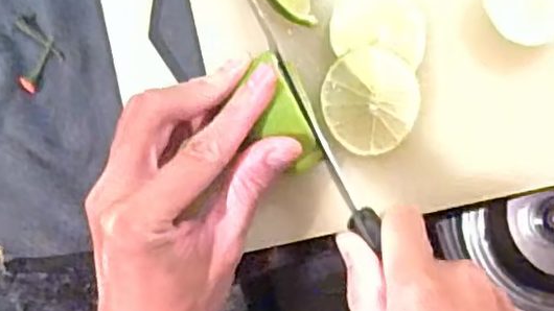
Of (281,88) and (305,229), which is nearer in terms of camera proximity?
(281,88)

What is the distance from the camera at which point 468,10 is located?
35.4 cm

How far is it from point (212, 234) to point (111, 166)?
55 mm

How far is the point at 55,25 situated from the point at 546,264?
2.296ft

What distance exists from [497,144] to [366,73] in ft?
0.263

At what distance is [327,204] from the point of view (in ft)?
1.171

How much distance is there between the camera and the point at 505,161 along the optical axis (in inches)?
14.33

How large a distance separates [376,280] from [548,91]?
0.145 metres

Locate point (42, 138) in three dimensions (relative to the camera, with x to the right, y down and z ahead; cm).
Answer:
(-12.2, -0.9, 37.0)

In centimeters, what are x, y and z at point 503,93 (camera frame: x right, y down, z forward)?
(11.7, -3.2, 36.0)

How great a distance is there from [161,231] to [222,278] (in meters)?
0.040

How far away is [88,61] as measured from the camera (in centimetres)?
37.2

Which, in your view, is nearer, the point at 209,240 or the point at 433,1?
the point at 209,240

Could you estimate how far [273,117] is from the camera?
316 mm

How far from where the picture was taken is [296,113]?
31.6 cm

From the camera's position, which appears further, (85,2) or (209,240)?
(85,2)

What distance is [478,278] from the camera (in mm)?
286

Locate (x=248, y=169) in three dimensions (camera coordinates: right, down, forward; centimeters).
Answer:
(-1.3, 0.6, 31.7)

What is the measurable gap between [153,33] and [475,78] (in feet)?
0.554

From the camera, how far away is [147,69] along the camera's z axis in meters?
0.369

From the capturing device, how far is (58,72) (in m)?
0.371
